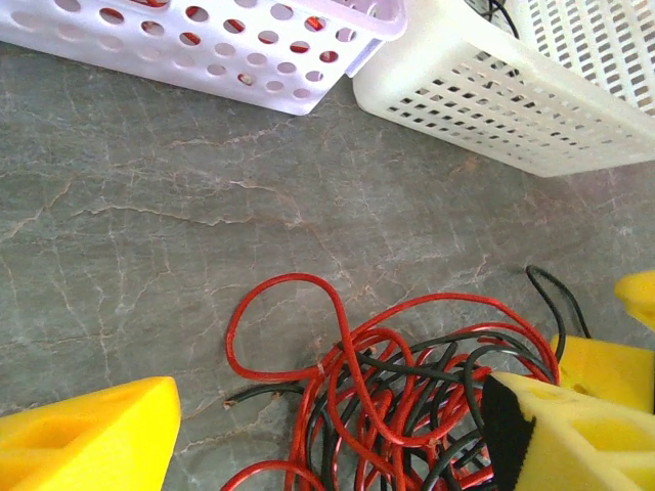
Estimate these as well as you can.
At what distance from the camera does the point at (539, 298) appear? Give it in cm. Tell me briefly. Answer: Seen from the camera, the point at (539, 298) lies at a depth of 29.1 centimeters.
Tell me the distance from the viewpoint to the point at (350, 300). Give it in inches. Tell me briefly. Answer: Measured from the camera, the point at (350, 300) is 8.5 inches away.
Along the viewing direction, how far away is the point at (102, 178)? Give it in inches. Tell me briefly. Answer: In this image, the depth of the point at (102, 178) is roughly 6.9 inches.
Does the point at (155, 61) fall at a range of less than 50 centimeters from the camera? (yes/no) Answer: Yes
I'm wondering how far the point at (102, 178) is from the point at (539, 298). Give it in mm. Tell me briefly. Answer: The Euclidean distance from the point at (539, 298) to the point at (102, 178) measures 288 millimeters.
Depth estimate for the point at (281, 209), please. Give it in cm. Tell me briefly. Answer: The depth of the point at (281, 209) is 21.2 centimeters.
